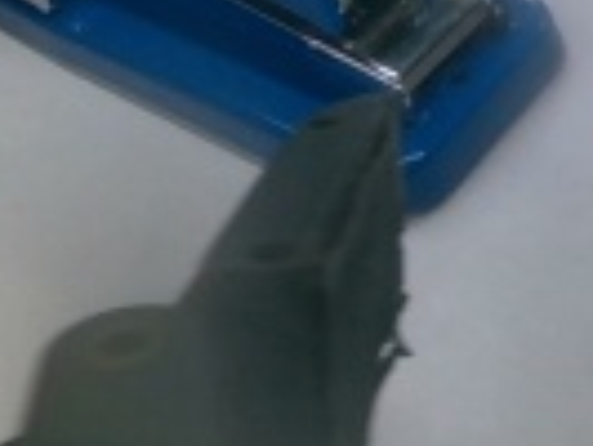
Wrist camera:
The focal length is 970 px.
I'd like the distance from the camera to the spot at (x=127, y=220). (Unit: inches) 6.8in.
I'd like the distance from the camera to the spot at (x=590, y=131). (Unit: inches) 6.2in.
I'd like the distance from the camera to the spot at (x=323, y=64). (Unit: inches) 6.3in.
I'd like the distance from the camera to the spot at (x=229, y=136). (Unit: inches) 6.9in.
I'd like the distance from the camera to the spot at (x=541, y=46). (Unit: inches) 6.3in.
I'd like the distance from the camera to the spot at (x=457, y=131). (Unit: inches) 6.0in.
